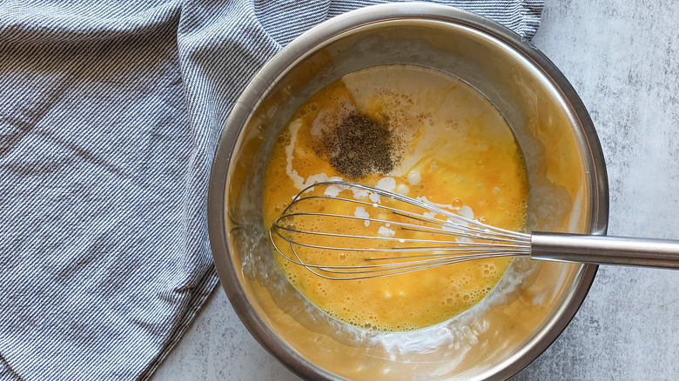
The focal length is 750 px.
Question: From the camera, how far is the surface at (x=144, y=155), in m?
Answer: 0.470

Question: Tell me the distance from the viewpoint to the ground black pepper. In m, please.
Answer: 0.469

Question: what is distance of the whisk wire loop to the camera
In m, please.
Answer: 0.472

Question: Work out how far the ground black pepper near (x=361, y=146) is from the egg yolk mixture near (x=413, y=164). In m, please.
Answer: 0.035

